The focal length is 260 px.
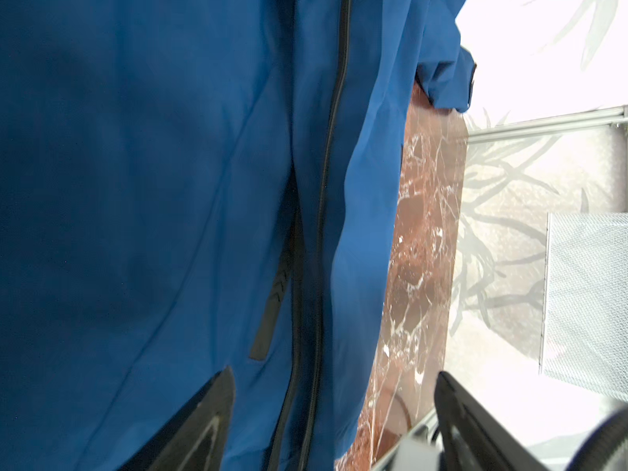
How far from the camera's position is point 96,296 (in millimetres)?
112

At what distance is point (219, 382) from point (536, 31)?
2.449 feet

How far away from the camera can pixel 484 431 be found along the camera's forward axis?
0.07 metres

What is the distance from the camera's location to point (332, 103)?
162 mm

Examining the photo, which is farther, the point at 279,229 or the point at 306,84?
the point at 279,229

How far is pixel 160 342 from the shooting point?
0.429 ft

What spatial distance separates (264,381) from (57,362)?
0.379ft

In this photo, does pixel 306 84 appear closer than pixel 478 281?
Yes

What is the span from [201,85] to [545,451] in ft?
3.01

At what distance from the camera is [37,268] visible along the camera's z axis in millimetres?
101

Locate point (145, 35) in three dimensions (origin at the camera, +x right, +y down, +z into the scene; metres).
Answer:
(-0.069, -0.077, 0.114)

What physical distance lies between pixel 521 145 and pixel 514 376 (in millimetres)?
599

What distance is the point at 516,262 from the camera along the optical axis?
0.68m

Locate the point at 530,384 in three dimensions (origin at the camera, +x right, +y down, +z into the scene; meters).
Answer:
(0.539, 0.345, 0.619)

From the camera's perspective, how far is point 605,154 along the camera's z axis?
0.61m

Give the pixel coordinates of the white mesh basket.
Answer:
(602, 301)

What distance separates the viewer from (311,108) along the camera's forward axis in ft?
0.55

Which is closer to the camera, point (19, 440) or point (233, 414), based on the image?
point (19, 440)
